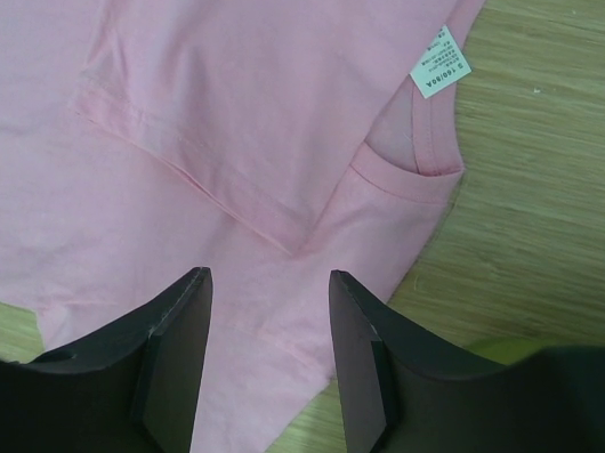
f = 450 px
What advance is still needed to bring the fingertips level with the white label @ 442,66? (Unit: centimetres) Moving straight along its axis, the tool tip reaches the level of the white label @ 442,66 after 15.6 centimetres.
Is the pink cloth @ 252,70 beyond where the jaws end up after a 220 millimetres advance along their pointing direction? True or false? False
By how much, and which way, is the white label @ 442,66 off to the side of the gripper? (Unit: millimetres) Lining my fingers up with the white label @ 442,66 takes a sideways move of 99 millimetres right.
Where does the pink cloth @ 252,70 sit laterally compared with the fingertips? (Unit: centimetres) Centering the tool tip on the pink cloth @ 252,70 calls for a sideways translation of 1.2 centimetres left.
